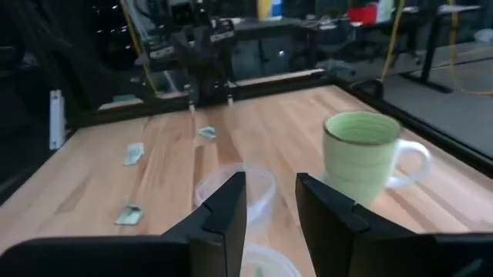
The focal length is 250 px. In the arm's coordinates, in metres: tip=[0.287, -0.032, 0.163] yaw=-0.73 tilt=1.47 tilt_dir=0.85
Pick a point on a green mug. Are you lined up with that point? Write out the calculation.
Green mug: at (365, 146)
Going straight down, the gripper lands: below the picture
Error right in the picture ~ 0.099 m
Error up in the picture ~ 0.138 m
Picture right, in the arm's axes = (cos(yaw), sin(yaw)) = (cos(-0.73), sin(-0.73)) = (0.745, -0.667)
Picture up, in the arm's axes = (-sin(yaw), cos(yaw)) = (0.667, 0.745)
Move = error right * picture right + error up * picture up = 0.099 * (0.745, -0.667) + 0.138 * (0.667, 0.745) = (0.166, 0.037) m
New position = tip + move = (0.287, -0.032) + (0.166, 0.037) = (0.453, 0.005) m
Distance to move = sqrt(0.166**2 + 0.037**2) = 0.170 m
Lined up (within 0.02 m)? 0.170 >= 0.02, so no
